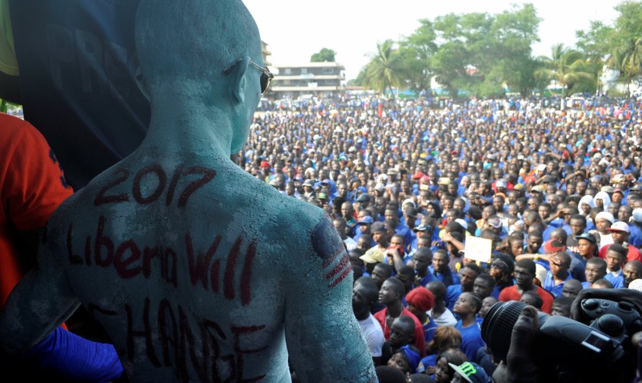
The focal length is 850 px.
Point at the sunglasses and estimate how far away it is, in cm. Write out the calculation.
Position in the image: (263, 74)
Edges: (231, 65), (271, 81)
Size in pixels = √((271 - 231)² + (81 - 65)²) = 43 px
Real size ≈ 13.0 cm
Distance from the camera = focal length · real size / size in pixels = 850 · 13.0 / 43 = 257.0 cm
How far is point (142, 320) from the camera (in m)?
2.463
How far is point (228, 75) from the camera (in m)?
2.469
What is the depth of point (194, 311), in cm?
241.5
